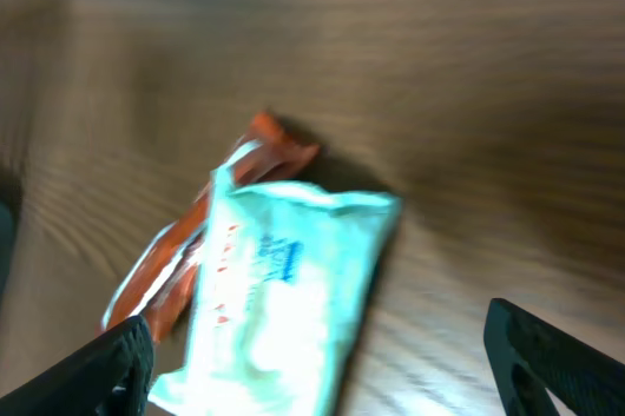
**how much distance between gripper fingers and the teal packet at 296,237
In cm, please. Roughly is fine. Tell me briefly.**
Close to 6 cm.

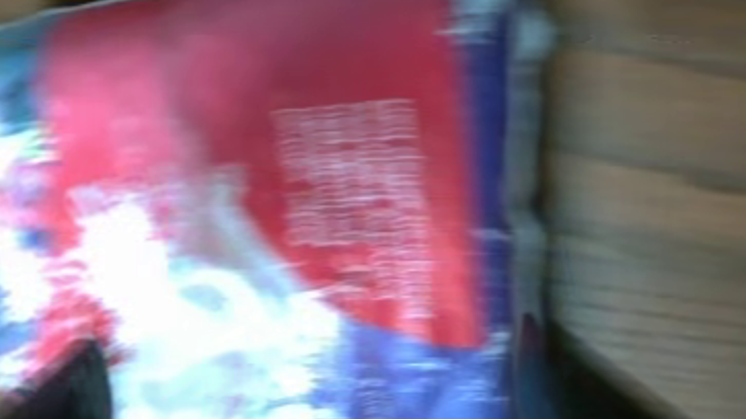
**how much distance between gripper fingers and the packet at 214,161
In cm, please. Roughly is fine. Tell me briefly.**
Close to 4 cm.

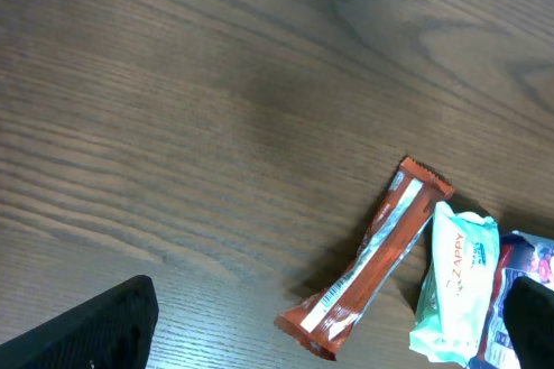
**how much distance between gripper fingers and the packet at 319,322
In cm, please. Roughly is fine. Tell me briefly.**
Close to 18 cm.

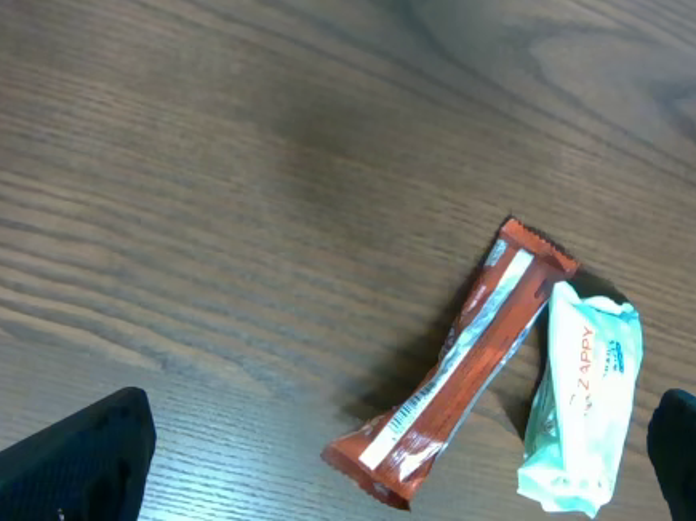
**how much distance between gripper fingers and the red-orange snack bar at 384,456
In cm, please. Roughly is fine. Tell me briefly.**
Close to 18 cm.

